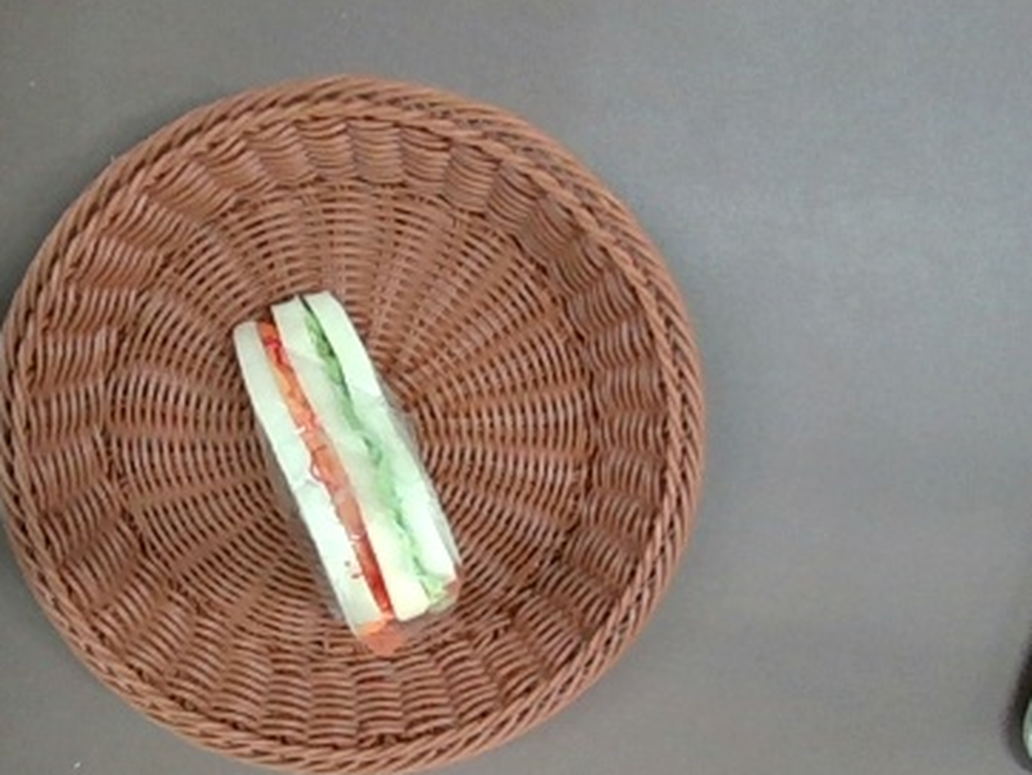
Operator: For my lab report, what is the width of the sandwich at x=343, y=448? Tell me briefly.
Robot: The true width of the sandwich at x=343, y=448 is 5.3 cm.
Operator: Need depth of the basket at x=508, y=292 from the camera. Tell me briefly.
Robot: Along the camera's viewing axis, the basket at x=508, y=292 is 48.1 cm out.
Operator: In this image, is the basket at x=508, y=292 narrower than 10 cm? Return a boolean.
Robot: false
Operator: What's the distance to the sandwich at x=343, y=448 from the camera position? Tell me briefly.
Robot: The camera is separated from the sandwich at x=343, y=448 by 42.6 cm.
